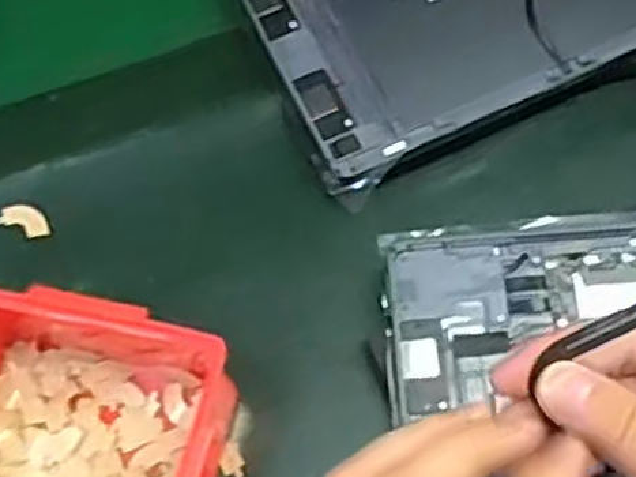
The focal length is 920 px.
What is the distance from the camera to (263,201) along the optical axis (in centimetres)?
46.1

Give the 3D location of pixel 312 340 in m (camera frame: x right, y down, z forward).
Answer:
(-0.002, 0.048, 0.434)

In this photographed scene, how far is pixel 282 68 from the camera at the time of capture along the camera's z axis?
0.46m

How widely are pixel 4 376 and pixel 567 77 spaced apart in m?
0.30

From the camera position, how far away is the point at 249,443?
1.362 feet

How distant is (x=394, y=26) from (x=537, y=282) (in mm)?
156

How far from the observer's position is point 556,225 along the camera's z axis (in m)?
0.41

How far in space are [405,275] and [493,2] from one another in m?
0.16

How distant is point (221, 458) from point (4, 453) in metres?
0.09

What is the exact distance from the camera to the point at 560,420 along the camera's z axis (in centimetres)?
26.3

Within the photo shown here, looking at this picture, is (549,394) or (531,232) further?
(531,232)

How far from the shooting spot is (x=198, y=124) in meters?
0.48

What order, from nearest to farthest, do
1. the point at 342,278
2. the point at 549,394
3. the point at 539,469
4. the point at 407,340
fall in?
the point at 539,469
the point at 549,394
the point at 407,340
the point at 342,278

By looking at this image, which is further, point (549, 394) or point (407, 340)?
point (407, 340)

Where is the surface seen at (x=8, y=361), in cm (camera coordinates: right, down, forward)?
(-13.8, 5.6, 42.6)

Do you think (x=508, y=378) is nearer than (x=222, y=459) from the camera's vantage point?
Yes

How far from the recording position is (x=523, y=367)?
27.2 cm

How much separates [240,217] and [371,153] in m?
0.07

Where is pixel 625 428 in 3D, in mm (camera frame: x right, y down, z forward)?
(88, 54, 255)

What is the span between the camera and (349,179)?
0.43 metres

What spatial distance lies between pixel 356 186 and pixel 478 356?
99mm

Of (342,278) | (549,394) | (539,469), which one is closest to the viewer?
(539,469)

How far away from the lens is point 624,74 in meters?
0.45
